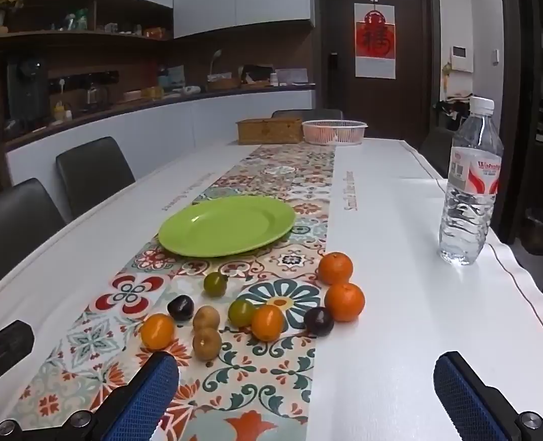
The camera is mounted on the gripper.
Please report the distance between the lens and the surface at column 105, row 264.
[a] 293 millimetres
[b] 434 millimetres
b
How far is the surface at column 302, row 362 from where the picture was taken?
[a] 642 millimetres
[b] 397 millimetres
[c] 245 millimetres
c
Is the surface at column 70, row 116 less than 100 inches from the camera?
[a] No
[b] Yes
b
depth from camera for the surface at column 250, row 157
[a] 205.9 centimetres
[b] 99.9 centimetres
b
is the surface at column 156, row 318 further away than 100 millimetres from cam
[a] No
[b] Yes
b
